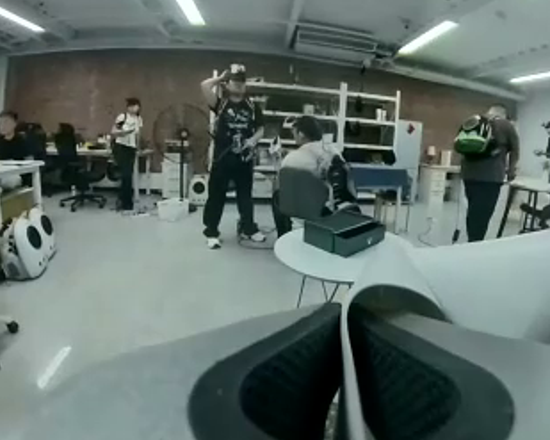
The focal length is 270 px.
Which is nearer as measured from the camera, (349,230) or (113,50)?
(349,230)

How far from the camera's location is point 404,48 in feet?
9.754

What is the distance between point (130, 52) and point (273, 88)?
261.6 cm

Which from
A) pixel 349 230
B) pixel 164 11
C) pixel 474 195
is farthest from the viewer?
pixel 164 11

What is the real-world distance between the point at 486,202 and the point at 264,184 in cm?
305.5

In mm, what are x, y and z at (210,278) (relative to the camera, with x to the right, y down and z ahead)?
(-482, 442, 2063)

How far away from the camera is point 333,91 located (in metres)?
3.745

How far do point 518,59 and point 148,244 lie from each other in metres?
5.914

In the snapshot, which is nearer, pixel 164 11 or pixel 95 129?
pixel 164 11

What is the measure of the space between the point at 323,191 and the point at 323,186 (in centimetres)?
4.1

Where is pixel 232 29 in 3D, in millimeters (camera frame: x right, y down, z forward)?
(-826, -3016, 3729)

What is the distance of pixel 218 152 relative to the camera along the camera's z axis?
247.3cm

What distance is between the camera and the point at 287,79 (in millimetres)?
4114

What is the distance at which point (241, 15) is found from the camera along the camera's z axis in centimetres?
331.9

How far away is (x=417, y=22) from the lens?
8.953 feet

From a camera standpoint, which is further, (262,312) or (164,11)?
(164,11)

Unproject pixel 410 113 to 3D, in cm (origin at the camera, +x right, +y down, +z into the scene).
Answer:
(245.1, -194.2, 422.3)

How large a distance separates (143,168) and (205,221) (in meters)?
2.571

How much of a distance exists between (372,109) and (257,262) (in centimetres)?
331.5

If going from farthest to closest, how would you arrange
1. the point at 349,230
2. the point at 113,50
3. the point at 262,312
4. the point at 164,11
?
the point at 113,50 > the point at 164,11 > the point at 262,312 > the point at 349,230

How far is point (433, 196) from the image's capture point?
4450 millimetres

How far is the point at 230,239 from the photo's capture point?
281.8 centimetres

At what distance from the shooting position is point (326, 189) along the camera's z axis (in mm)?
1974
